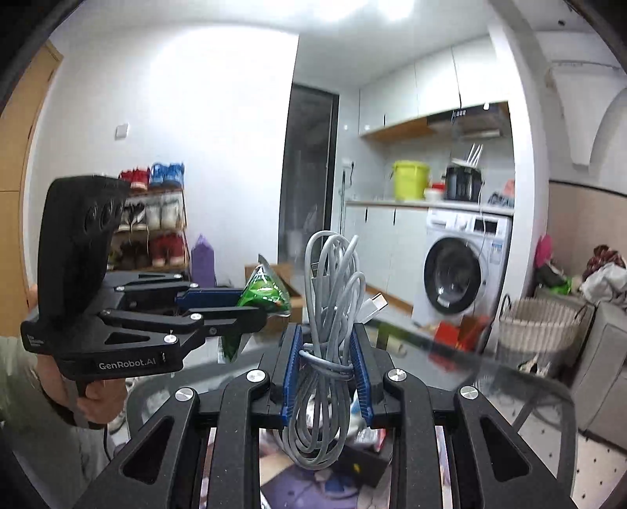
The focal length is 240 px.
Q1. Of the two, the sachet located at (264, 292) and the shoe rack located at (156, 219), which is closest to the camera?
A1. sachet

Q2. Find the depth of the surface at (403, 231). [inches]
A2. 69.0

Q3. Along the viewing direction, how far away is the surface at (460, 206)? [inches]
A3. 49.4

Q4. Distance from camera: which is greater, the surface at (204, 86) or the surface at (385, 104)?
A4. surface at (385, 104)

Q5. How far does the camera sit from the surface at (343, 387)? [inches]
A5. 4.1

